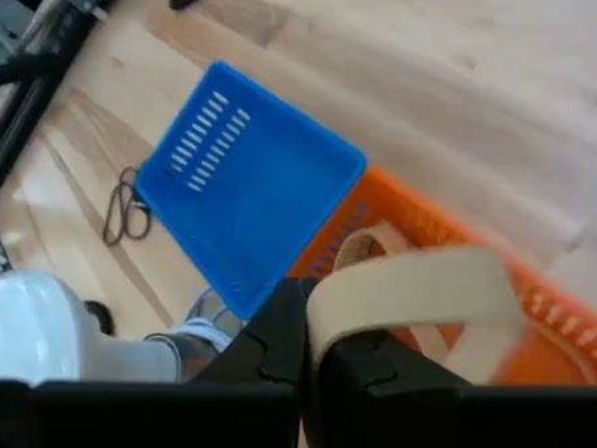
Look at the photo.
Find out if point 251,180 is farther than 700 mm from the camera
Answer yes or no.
No.
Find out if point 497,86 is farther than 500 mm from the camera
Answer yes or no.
No.
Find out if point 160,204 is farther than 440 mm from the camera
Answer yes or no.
No.
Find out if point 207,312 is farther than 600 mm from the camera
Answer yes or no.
No.
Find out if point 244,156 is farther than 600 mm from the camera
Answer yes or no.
No.
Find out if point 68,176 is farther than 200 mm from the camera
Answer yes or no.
Yes.
